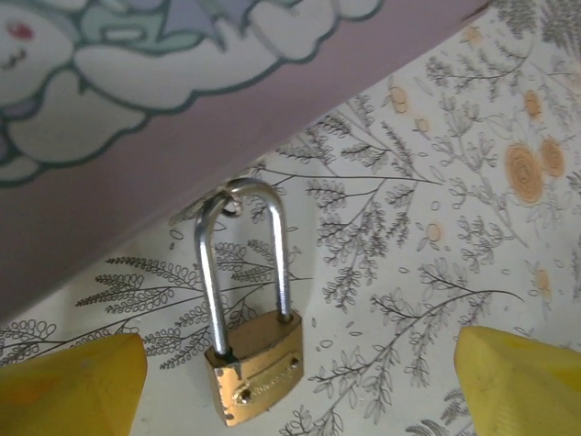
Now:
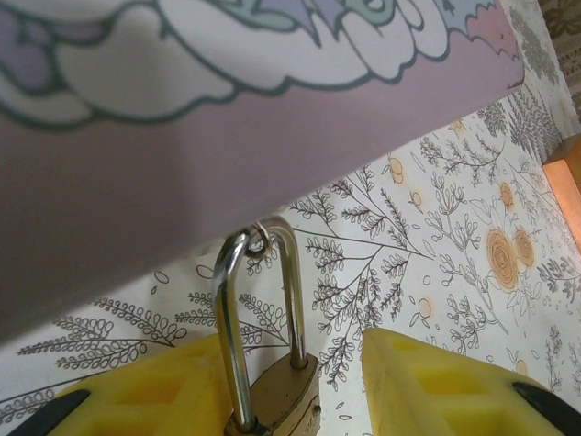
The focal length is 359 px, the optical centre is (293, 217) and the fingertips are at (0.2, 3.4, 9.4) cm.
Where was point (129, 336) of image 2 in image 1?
[158, 285]
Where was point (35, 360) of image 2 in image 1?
[90, 309]
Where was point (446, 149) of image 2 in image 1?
[457, 65]
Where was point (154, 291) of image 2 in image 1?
[172, 247]
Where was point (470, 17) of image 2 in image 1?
out of view
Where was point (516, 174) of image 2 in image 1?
[546, 78]
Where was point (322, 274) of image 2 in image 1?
[325, 213]
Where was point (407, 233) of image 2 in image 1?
[412, 162]
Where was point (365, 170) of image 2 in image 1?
[364, 105]
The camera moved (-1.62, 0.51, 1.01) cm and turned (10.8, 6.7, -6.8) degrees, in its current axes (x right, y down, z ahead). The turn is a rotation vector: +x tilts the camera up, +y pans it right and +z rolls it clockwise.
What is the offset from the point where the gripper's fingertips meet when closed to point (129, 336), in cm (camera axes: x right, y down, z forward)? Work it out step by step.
Match in image 1: (158, 285)
Lens distortion: small
Corrected for the turn = (158, 285) rotated by (-10.8, -6.7, 6.8) degrees = (86, 343)
Shift in x = 86 - 129 = -43 px
Pixels from centre = 86 - 293 = -207 px
Depth = (focal length * move right - pixels from centre * move ahead) / shift = (359 * (-1.62) - (-207) * 1.01) / (-43) = (-581.58 - (-209.07)) / (-43) = -372.51 / (-43) = 8.7 cm
Right of the camera = (x - centre x) * depth / focal length = (129 - 293) * 8.7 / 359 = -4.0 cm
Down from the camera = (y - centre y) * depth / focal length = (336 - 217) * 8.7 / 359 = 2.9 cm
Offset = (right, down, depth) - fingertips = (-4.0, 2.9, 8.7) - (0.2, 3.4, 9.4) = (-4.2, -0.5, -0.7) cm
Between the fingers? maybe
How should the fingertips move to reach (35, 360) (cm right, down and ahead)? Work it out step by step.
Match in image 1: (90, 309)
Lens distortion: small
Corrected for the turn = (90, 309) rotated by (-10.8, -6.7, 6.8) degrees = (-2, 365)
Shift in x = -2 - 35 = -37 px
Pixels from centre = -2 - 293 = -295 px
Depth = (focal length * move right - pixels from centre * move ahead) / shift = (359 * (-1.62) - (-295) * 1.01) / (-37) = (-581.58 - (-297.95)) / (-37) = -283.63 / (-37) = 7.7 cm
Right of the camera = (x - centre x) * depth / focal length = (35 - 293) * 7.7 / 359 = -5.5 cm
Down from the camera = (y - centre y) * depth / focal length = (360 - 217) * 7.7 / 359 = 3.1 cm
Offset = (right, down, depth) - fingertips = (-5.5, 3.1, 7.7) - (0.2, 3.4, 9.4) = (-5.7, -0.3, -1.7) cm
Between the fingers? no
